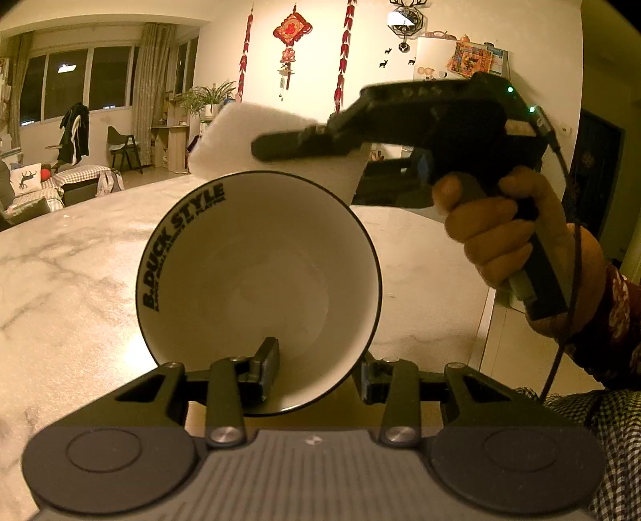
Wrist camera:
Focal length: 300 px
Prompt: Which is further into the scene, point [510, 202] or point [139, 138]?
A: point [139, 138] B: point [510, 202]
Response: A

Prompt: how far away is point [254, 89] from the camera in this shot
A: 3.27 m B: 0.55 m C: 1.80 m D: 0.99 m
Response: A

Prompt: What depth would a depth sensor at the camera report for point [285, 55]?
A: 1.59 m B: 5.46 m C: 2.94 m D: 10.13 m
Response: C

Prompt: I'm wondering how far point [113, 158] is from point [139, 138].
A: 0.32 m B: 0.58 m
Response: B

